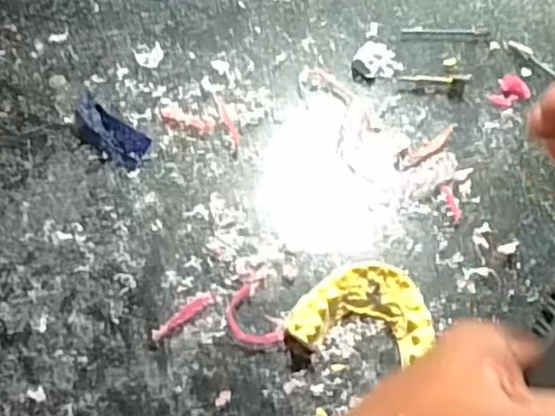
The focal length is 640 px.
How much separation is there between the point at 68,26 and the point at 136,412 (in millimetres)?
210

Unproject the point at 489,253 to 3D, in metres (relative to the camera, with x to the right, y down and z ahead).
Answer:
(0.096, 0.021, 0.296)

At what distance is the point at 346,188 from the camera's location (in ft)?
1.019

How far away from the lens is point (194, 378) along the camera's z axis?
26.8 cm

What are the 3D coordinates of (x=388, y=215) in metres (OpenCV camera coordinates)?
(0.052, 0.004, 0.306)

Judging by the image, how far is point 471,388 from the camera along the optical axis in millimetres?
188

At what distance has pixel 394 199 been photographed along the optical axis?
1.019 feet

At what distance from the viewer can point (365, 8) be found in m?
0.360

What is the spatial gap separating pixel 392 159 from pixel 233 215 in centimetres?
8.3

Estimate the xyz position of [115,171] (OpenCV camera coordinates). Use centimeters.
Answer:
(-7.9, -1.8, 30.9)

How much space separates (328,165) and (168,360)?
119 mm

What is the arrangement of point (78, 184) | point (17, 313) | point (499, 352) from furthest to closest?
point (78, 184), point (17, 313), point (499, 352)

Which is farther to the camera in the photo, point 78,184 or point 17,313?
point 78,184

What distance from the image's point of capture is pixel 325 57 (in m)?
0.343

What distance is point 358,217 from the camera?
305 mm

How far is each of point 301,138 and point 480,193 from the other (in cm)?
9.0

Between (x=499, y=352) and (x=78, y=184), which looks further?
(x=78, y=184)

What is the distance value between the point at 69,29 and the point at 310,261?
185 millimetres

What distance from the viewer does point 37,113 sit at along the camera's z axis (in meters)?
0.323

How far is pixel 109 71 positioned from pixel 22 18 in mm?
64

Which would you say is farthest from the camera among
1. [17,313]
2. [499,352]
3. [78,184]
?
[78,184]

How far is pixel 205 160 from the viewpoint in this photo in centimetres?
31.4
